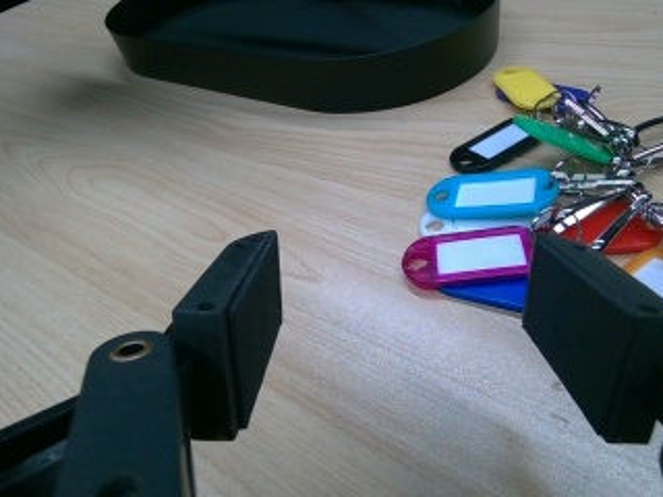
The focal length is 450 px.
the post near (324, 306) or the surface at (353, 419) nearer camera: Post not found
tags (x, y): (492, 195)
